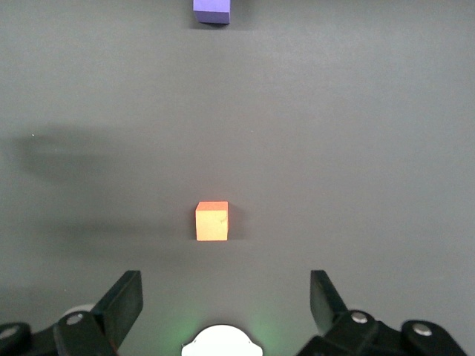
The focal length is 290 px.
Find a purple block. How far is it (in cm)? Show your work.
Position in the image: (210, 11)
Edges: (194, 11), (229, 11)
Apparent span = 229 - 194 = 35 px
Actual span ~ 6.0 cm
Distance = focal length * actual span / apparent span = 290 * 6.0 / 35 = 49.7 cm
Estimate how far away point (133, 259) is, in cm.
63.4
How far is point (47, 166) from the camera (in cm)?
59.1
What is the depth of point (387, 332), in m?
0.10
